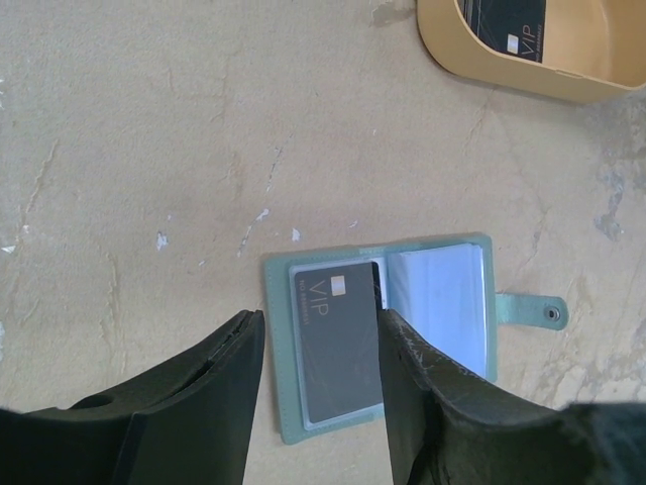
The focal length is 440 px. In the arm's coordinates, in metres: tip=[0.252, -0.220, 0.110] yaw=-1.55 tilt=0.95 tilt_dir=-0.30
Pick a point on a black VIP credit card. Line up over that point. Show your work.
Black VIP credit card: pixel (337, 292)
Going straight down, the gripper lands at: (254, 300)
Gap right in the image ≈ 0.046 m
Gap up in the image ≈ 0.003 m
Image right, in the arm's axes = (cos(yaw), sin(yaw)) = (cos(-1.55), sin(-1.55)) = (0.021, -1.000)
Image up, in the arm's axes = (-sin(yaw), cos(yaw)) = (1.000, 0.021)
Move = gap right × image right + gap up × image up = 0.046 × (0.021, -1.000) + 0.003 × (1.000, 0.021) = (0.004, -0.046) m
Target = tip + move = (0.252, -0.220) + (0.004, -0.046) = (0.256, -0.266) m
Distance to move = √(0.004² + (-0.046)²) = 0.046 m
Lined up before moving (within 0.02 m)? 0.046 ≥ 0.02, so no
